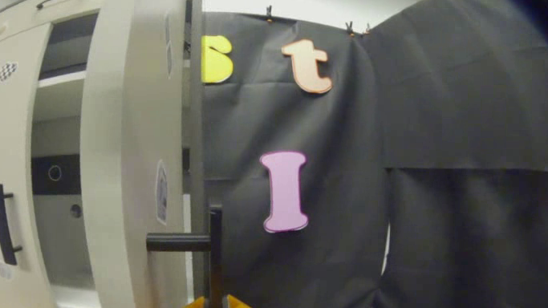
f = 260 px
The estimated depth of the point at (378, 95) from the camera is 102.1 cm.
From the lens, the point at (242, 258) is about 81.9 cm away.
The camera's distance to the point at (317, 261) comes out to 88.8 cm.
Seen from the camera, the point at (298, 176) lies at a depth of 88.4 cm.
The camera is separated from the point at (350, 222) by 92.5 cm.
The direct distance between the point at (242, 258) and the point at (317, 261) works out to 29.1 cm.
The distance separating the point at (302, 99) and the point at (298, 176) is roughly 31.9 cm.
